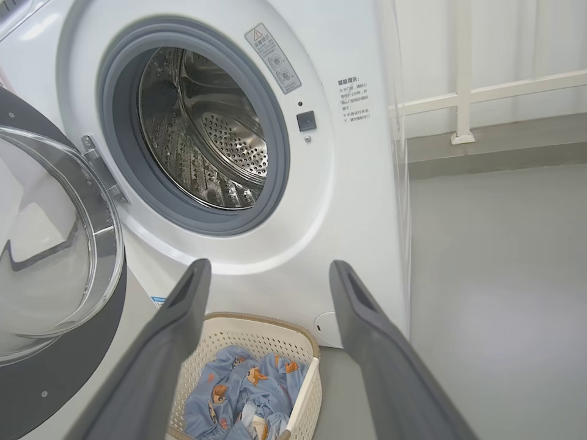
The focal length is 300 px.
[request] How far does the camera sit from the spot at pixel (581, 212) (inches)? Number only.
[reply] 32.2
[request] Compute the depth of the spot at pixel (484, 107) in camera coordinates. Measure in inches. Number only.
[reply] 49.3
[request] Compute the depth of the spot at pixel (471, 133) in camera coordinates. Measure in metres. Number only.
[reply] 1.182
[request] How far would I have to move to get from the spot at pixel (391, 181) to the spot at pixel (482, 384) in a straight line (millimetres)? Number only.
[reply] 398
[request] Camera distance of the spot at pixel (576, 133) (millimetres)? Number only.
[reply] 1038
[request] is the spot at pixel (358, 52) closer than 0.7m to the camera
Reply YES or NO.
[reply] YES
